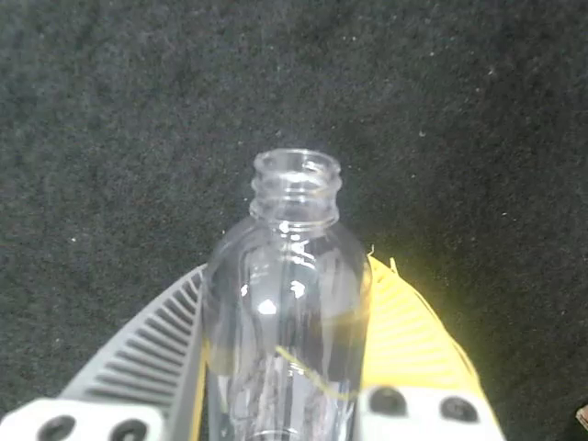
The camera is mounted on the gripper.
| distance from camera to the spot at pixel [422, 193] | 133 millimeters |
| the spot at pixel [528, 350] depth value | 157 millimeters |
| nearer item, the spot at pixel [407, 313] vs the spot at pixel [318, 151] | The spot at pixel [407, 313] |
